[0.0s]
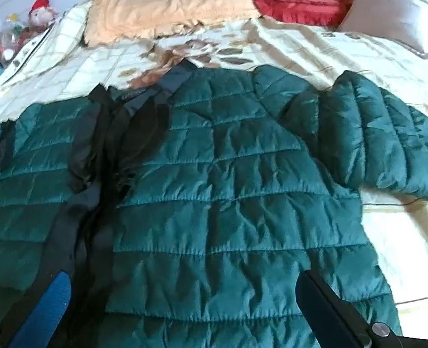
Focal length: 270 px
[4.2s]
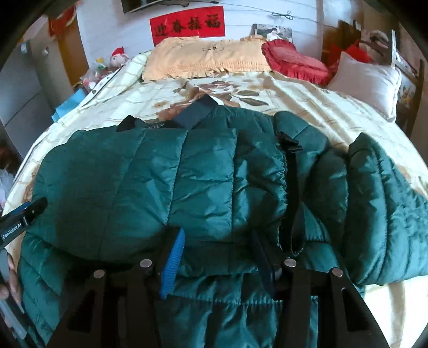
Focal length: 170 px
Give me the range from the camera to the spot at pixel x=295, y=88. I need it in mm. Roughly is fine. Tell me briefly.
Roughly 352 mm.
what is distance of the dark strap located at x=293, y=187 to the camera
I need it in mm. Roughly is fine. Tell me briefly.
Roughly 108 mm.
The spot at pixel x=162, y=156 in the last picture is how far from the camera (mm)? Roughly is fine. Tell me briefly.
The spot at pixel x=162, y=156 in the last picture sits about 138 mm away.
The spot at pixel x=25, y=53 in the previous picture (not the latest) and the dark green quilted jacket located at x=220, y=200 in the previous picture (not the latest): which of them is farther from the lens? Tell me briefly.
The farther one is the spot at pixel x=25, y=53 in the previous picture (not the latest).
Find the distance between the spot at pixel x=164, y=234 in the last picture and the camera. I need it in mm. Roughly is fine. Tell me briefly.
Approximately 107 mm.
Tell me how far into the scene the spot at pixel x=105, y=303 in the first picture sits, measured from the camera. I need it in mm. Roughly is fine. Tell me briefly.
154 mm, roughly.
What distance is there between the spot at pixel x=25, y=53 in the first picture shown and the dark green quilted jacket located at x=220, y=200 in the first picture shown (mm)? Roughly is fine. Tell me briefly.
Somewhere around 1069 mm.
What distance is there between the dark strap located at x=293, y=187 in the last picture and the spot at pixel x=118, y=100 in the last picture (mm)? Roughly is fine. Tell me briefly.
~596 mm
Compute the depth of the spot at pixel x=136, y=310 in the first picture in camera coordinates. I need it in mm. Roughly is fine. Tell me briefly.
Depth: 150 mm.
